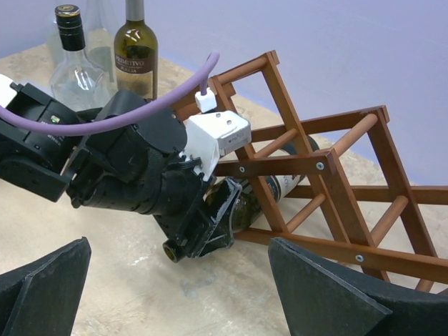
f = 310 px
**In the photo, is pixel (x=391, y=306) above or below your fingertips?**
below

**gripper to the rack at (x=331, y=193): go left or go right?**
right

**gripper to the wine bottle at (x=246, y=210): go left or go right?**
right

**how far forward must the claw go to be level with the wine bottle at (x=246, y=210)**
17.8 cm

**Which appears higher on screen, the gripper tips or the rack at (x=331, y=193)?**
the rack at (x=331, y=193)

